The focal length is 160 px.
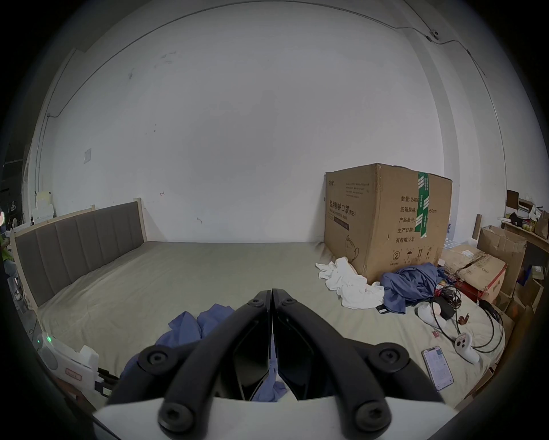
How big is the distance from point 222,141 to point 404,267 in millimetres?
1296

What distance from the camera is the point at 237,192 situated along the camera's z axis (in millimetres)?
1099

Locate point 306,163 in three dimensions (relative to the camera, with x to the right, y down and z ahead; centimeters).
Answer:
(21.7, -38.9, 105.7)

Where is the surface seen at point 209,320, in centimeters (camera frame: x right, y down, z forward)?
(-20.3, 31.0, 41.6)

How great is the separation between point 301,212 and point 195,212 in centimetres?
78.9

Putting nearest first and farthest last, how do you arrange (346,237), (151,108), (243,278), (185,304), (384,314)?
(384,314) < (185,304) < (243,278) < (346,237) < (151,108)

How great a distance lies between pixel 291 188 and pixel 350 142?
56.1 cm

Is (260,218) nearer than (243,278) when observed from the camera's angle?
No

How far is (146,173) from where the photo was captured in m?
1.056

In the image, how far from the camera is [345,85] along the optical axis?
0.900m

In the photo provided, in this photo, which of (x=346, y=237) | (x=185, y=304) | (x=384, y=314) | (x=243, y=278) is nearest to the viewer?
(x=384, y=314)

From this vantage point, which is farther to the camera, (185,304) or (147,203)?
(147,203)

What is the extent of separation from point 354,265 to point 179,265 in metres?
0.890

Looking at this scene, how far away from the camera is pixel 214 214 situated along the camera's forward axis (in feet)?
3.717

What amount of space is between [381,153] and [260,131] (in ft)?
3.037

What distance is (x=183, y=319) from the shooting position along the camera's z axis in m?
0.399

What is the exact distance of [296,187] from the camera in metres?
1.093

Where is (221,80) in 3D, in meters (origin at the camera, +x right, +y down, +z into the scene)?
(-0.409, -1.074, 0.906)

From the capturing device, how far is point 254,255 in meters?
0.939

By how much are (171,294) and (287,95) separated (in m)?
1.360

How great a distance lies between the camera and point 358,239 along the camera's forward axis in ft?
2.071

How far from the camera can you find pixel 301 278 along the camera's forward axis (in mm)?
690
